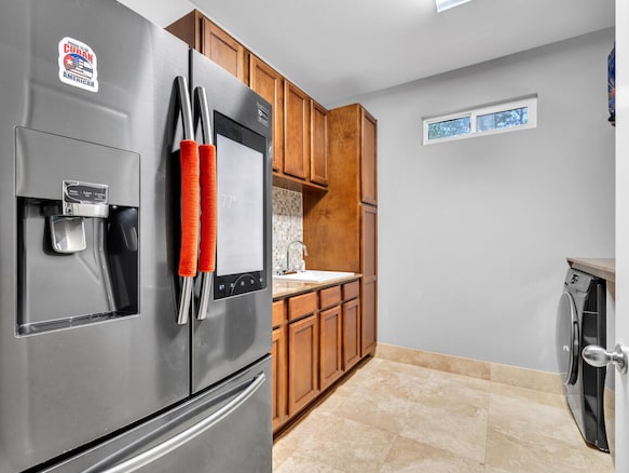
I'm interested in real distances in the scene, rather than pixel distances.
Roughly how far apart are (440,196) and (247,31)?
204 cm

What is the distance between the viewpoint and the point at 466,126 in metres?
2.86

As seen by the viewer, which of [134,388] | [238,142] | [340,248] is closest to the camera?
[134,388]

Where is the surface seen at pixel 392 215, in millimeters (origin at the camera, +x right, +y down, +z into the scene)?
(758, -204, 3157)

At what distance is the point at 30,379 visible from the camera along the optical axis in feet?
1.99

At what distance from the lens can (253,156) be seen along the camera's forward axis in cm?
121

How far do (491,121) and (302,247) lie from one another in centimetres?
195

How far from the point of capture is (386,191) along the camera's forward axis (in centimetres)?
319

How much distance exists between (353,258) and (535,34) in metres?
2.12

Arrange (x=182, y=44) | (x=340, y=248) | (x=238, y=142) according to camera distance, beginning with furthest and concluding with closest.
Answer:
(x=340, y=248), (x=238, y=142), (x=182, y=44)

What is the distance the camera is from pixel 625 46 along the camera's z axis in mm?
659

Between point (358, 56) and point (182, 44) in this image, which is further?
point (358, 56)

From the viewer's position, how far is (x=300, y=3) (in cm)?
202

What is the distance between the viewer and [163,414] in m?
0.86

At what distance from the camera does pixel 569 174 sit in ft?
8.05

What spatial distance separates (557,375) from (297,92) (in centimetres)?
294

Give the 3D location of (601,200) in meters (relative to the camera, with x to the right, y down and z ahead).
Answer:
(2.07, -0.26, 2.35)

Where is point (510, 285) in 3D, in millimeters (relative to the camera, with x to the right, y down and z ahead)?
(1604, 403, 2638)

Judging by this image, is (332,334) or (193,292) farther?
(332,334)

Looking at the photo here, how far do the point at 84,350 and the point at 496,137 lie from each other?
9.96ft

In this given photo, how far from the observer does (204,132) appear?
0.91 meters

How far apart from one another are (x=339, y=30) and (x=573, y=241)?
2305 millimetres
